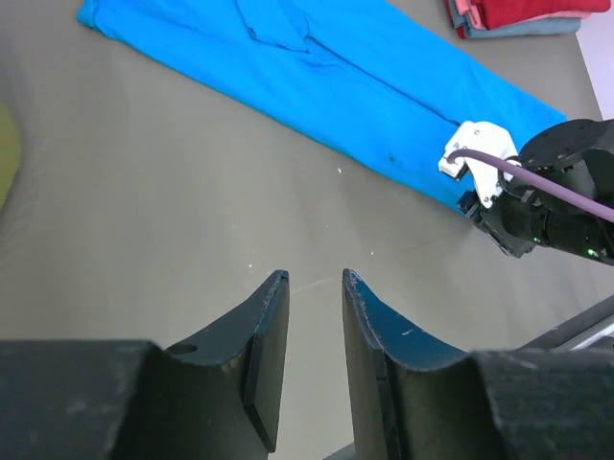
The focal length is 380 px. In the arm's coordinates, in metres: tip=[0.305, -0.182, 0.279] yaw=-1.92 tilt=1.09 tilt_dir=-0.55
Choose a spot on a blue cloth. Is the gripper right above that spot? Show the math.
Blue cloth: at (348, 72)
Going straight down, the gripper lands at: (228, 290)
Error right in the image: about 0.134 m
Error up in the image: about 0.269 m
Image right, in the arm's axes = (cos(yaw), sin(yaw)) = (cos(-1.92), sin(-1.92)) = (-0.342, -0.940)
Image up, in the arm's axes = (-sin(yaw), cos(yaw)) = (0.940, -0.342)
Move = error right * image right + error up * image up = 0.134 * (-0.342, -0.940) + 0.269 * (0.940, -0.342) = (0.207, -0.218) m
Goal = tip + move = (0.305, -0.182) + (0.207, -0.218) = (0.512, -0.400) m
Length of the move = sqrt(0.207^2 + (-0.218)^2) = 0.301 m
Lined up (within 0.02 m)? 0.301 >= 0.02, so no
